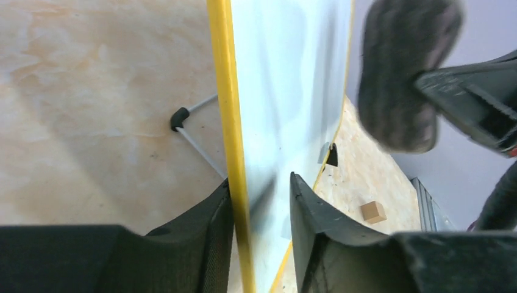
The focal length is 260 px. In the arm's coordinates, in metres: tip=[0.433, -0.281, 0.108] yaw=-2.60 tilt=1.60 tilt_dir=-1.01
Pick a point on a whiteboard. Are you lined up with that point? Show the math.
Whiteboard: at (291, 33)
Going straight down, the gripper lands at: (262, 180)
Error right in the image ≈ -0.025 m, ignoring height (the point only appears right of the landing spot because of the viewpoint)
Error up in the image ≈ 0.057 m
Image right, in the arm's axes = (cos(yaw), sin(yaw)) = (cos(-2.60), sin(-2.60)) = (-0.857, -0.516)
Image up, in the arm's axes = (-sin(yaw), cos(yaw)) = (0.516, -0.857)
Move = error right × image right + error up × image up = -0.025 × (-0.857, -0.516) + 0.057 × (0.516, -0.857) = (0.051, -0.036) m
Target = tip + move = (0.433, -0.281) + (0.051, -0.036) = (0.484, -0.317) m
Distance to move = √(0.051² + (-0.036)²) = 0.062 m
Lined up (within 0.02 m)? 0.062 ≥ 0.02, so no
